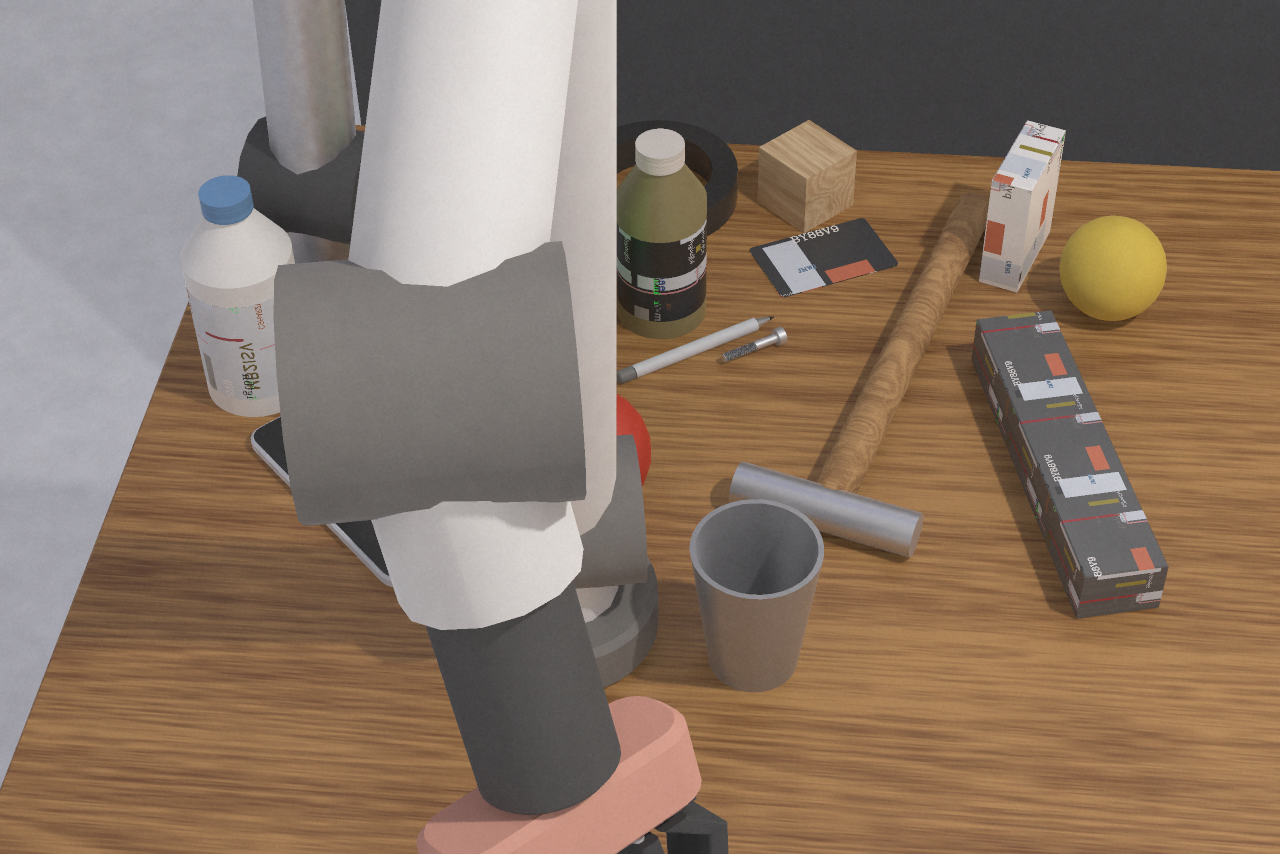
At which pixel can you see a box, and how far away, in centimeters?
[1068,466], 121.4 centimeters

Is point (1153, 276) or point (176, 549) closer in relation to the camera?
point (176, 549)

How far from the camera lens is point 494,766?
2.242ft

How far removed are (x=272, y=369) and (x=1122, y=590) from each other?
1.703 ft

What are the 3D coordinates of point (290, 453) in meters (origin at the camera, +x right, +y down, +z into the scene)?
(-0.101, 0.008, 0.607)

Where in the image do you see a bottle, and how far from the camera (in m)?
(661, 240), 1.293 m

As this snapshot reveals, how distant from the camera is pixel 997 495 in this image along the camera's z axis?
4.095ft

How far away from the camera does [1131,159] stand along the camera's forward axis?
1844 mm

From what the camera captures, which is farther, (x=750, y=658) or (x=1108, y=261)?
(x=1108, y=261)

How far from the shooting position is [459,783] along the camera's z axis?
1.106 metres

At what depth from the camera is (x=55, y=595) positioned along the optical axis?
238.6 centimetres

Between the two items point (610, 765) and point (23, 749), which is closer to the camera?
point (610, 765)

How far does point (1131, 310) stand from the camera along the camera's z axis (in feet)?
4.349

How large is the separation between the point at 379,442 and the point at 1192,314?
87.0 cm

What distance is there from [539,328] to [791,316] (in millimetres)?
766

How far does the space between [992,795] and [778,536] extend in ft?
0.576

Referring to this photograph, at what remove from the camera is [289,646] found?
1.174 meters

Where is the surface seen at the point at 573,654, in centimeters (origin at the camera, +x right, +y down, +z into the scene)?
(-2.1, 7.3, 67.3)

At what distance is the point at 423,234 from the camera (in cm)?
62.0
